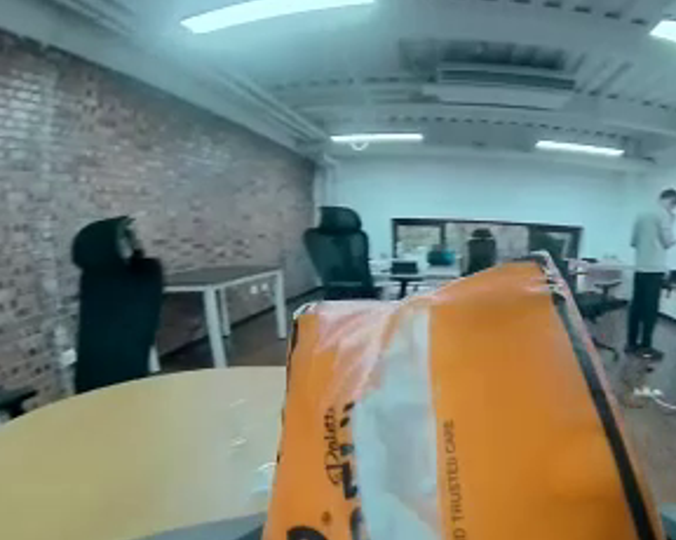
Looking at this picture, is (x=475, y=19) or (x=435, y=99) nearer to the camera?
(x=475, y=19)

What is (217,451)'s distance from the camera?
1.607ft

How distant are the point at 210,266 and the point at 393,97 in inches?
112.62

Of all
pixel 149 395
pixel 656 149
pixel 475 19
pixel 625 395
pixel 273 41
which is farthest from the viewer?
pixel 656 149

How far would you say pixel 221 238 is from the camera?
4.178 m

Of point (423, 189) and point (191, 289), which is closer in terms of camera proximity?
point (191, 289)

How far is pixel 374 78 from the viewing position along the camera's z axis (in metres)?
4.245

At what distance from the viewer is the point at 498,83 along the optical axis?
10.363 feet

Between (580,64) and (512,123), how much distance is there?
1823 millimetres

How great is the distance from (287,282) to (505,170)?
12.367ft

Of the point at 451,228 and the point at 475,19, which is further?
the point at 451,228

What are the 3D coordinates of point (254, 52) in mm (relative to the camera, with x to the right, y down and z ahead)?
(-953, -2189, 3630)

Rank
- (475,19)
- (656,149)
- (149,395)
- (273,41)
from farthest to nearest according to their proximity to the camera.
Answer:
(656,149) → (273,41) → (475,19) → (149,395)

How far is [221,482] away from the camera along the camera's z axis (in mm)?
420

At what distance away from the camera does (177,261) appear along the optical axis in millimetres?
3498

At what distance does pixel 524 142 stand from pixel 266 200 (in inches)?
148.45

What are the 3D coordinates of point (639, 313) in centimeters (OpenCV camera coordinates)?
(272.9, 32.6, 247.8)

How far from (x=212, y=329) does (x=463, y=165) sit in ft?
14.198

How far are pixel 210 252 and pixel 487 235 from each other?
3971mm

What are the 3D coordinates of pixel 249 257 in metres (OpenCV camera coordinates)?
(-1.102, -0.169, 4.736)

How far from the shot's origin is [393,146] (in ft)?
18.200

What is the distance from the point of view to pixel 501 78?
10.318ft

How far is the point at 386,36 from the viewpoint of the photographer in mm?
2746
